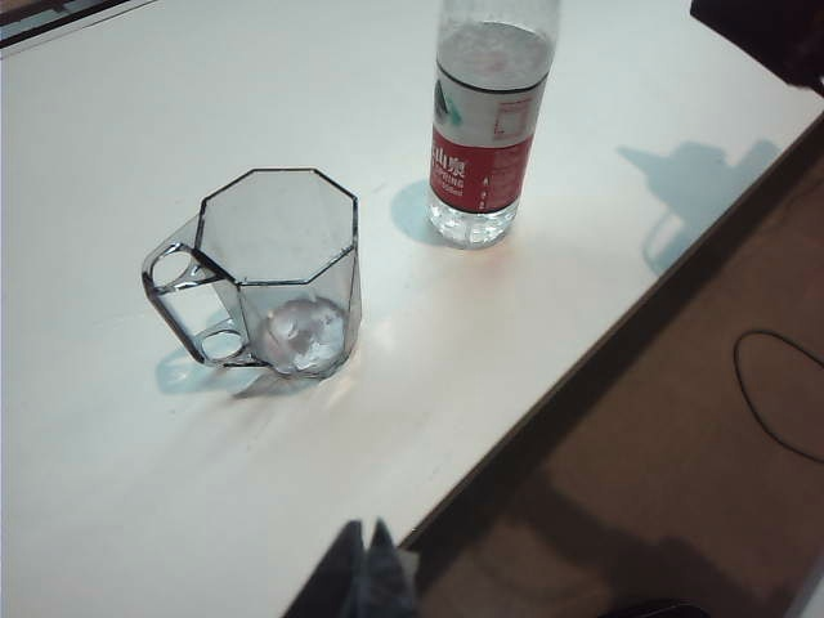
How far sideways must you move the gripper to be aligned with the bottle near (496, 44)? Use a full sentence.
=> Taken left-right from the claw, the bottle is located 4.5cm right.
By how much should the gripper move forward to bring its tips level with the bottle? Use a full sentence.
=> In the gripper's forward direction, the gap from the tips to the bottle measures 27.0cm.
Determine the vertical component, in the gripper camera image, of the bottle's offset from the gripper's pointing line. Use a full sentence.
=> Aligning the fingers with the bottle, as seen in the wrist camera, takes a vertical move of 5.3cm up.
